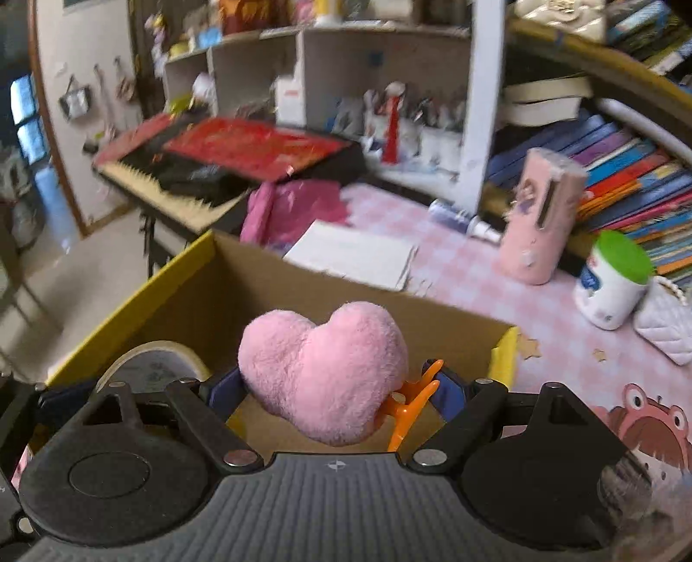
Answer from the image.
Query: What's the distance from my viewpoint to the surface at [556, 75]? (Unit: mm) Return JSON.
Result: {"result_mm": 318}
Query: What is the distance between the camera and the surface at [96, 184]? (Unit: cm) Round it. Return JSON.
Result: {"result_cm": 181}
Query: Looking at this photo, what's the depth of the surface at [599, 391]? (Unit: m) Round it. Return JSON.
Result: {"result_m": 0.25}
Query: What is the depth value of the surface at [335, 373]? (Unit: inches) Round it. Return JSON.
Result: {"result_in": 4}
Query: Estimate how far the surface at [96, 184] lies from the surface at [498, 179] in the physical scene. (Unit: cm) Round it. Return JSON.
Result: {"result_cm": 249}
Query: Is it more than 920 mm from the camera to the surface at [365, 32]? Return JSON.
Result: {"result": false}
